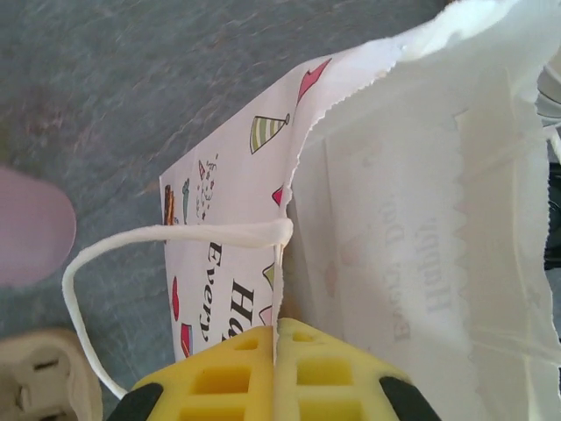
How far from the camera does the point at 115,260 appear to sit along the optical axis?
0.343m

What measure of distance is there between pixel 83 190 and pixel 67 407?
7.90 inches

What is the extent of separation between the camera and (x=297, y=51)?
0.395 metres

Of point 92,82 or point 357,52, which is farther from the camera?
point 92,82

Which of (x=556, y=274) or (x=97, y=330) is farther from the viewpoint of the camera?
(x=556, y=274)

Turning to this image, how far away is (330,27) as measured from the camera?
0.403 m

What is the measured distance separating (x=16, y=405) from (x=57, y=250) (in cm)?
13.4

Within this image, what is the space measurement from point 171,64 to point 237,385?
0.384 meters

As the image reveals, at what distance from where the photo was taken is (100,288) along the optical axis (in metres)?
0.338

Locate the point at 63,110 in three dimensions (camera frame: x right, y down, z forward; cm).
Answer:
(-22.6, -10.8, 36.3)

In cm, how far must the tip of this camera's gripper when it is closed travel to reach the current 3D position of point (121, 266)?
29.4

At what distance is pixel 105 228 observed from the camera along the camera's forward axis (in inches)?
13.66

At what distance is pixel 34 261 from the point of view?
0.986 feet

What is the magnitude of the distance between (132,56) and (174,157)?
12.6 cm

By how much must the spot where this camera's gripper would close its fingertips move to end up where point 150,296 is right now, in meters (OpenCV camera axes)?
(-0.126, 0.049, 0.247)

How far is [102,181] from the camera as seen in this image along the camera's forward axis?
354 millimetres

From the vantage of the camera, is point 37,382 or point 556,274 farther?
point 556,274

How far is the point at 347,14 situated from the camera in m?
0.407

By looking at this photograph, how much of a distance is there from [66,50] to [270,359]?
17.03 inches

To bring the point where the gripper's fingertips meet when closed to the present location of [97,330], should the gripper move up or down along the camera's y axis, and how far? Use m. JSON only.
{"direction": "down", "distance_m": 0.081}

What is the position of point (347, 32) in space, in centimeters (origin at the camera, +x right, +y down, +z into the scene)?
(8.4, -21.0, 40.3)

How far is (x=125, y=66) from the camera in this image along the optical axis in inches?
14.80

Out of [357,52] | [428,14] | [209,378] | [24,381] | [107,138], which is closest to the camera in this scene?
[209,378]

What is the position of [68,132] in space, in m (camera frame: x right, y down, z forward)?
(-0.218, -0.083, 0.360)

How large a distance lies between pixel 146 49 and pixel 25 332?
316 mm

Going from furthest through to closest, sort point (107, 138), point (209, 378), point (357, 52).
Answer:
point (107, 138) > point (357, 52) > point (209, 378)

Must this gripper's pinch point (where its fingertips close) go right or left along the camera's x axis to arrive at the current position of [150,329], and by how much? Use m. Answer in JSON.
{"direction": "left", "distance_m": 0.124}
